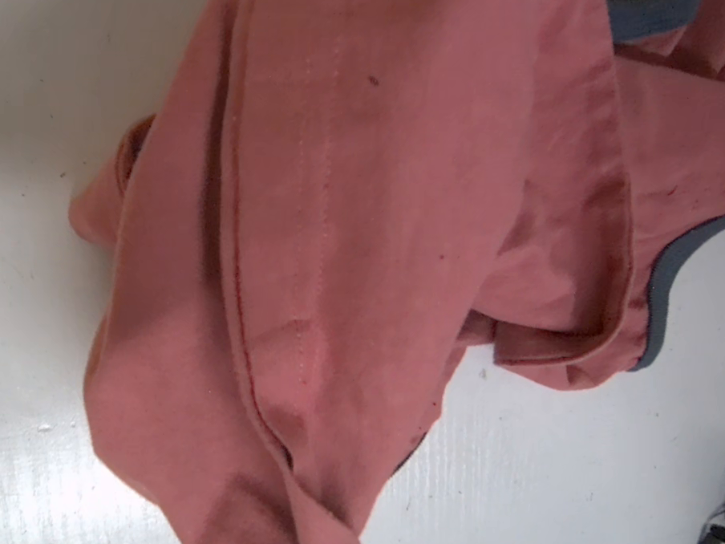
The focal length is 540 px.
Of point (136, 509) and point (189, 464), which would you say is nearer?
point (189, 464)

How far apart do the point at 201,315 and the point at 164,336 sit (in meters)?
0.01

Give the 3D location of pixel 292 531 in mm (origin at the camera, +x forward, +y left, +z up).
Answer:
(161, 22, -74)

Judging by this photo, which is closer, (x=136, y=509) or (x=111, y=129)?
(x=111, y=129)

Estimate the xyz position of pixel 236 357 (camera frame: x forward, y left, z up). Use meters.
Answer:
(0.128, 0.031, -0.020)

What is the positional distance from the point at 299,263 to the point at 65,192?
0.10 metres

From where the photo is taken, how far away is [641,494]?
379 millimetres

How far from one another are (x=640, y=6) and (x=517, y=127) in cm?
17.8

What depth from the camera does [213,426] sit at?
143 millimetres

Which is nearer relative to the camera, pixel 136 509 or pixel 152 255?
pixel 152 255

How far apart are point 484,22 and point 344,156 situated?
4.1cm

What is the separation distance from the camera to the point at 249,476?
155 mm

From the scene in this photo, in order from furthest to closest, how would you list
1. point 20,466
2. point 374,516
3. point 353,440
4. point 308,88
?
point 374,516 > point 20,466 > point 353,440 > point 308,88

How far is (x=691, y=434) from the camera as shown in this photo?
0.40 metres

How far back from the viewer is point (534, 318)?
0.790ft

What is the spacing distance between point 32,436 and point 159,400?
0.280 feet

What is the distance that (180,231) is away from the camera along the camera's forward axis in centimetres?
12.9

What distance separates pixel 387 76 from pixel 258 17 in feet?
0.11

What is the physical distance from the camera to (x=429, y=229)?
14.0cm

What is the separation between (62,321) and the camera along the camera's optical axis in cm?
17.9

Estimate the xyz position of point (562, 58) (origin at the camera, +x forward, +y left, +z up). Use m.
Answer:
(0.222, -0.067, 0.071)

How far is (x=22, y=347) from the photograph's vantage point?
17.1 centimetres

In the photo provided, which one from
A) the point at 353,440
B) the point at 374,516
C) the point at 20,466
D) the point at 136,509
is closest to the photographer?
the point at 353,440
